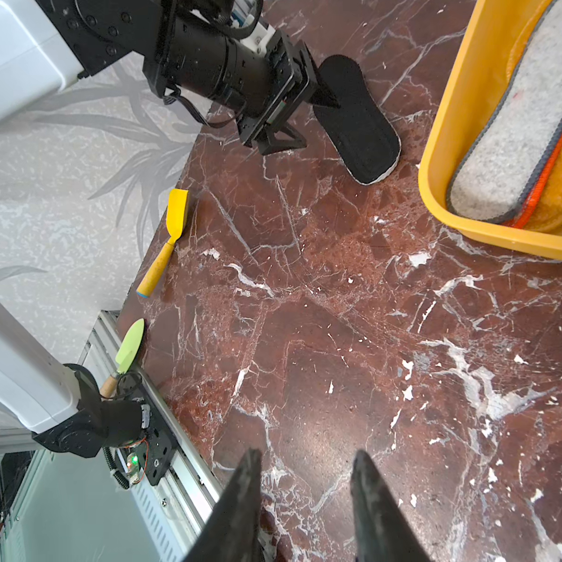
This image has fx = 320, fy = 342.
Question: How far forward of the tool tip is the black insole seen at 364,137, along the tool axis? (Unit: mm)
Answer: 362 mm

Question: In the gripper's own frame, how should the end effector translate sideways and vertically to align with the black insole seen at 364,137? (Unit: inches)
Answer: right 2.9 in and up 2.5 in

